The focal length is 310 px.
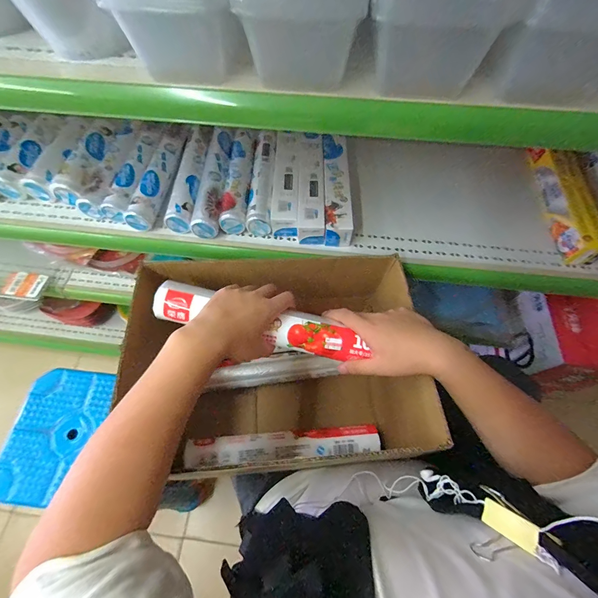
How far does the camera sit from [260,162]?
62.6 centimetres

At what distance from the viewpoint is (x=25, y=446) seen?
68.1cm

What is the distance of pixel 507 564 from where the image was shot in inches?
9.13

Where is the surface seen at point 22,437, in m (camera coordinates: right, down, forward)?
(-0.610, 0.305, 0.686)

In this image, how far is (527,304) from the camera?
0.732m

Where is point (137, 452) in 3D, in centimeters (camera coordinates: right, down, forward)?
(-15.7, 14.9, 30.1)

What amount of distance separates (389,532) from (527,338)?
26.46 inches

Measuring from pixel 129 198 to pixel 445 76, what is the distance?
545mm

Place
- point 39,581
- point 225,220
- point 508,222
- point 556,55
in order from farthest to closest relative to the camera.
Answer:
point 508,222
point 225,220
point 556,55
point 39,581

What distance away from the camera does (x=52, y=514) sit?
0.896 ft

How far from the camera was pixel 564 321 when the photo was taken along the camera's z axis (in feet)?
2.291

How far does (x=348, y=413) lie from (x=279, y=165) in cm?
53.3

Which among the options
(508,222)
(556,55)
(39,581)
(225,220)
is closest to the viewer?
(39,581)

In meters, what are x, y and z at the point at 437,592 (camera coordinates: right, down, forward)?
(0.097, 0.204, 0.216)

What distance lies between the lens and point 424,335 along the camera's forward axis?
0.394m

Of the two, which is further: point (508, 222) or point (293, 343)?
point (508, 222)

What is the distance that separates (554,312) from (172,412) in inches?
32.03

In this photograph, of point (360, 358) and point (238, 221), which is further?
point (238, 221)

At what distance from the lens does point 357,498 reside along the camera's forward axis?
435mm

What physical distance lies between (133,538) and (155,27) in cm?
46.5

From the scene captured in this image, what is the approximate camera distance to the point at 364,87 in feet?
1.027

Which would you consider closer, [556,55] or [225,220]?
[556,55]

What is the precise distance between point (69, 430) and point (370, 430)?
0.670 metres
